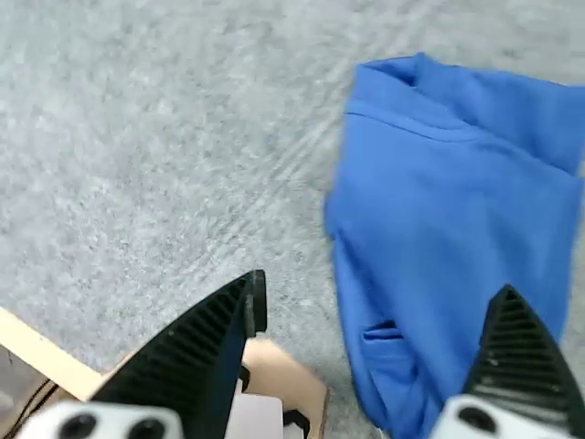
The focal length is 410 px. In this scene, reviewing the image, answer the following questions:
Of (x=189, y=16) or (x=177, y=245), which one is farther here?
(x=177, y=245)

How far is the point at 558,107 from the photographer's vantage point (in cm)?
21.7

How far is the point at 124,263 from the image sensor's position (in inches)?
9.69

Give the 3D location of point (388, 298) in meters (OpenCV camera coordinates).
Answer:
(0.061, 0.047, 0.236)

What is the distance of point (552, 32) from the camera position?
21.5cm

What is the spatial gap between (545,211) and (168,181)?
207mm

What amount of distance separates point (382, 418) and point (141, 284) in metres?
0.170

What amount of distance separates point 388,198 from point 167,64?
0.453ft

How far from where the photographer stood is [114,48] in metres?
0.215

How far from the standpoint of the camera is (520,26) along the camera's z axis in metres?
0.214

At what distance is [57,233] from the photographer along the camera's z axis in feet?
0.795

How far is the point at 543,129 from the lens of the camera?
220 millimetres

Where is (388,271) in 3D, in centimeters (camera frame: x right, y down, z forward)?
(6.0, 3.1, 23.4)

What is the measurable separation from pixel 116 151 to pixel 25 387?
0.169 m

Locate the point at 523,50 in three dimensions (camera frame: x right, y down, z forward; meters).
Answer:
(0.126, -0.086, 0.217)

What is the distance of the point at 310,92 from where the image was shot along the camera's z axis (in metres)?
0.221

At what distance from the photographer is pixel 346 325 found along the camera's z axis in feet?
0.812

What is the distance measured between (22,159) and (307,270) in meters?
0.173

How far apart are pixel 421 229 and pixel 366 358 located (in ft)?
0.273
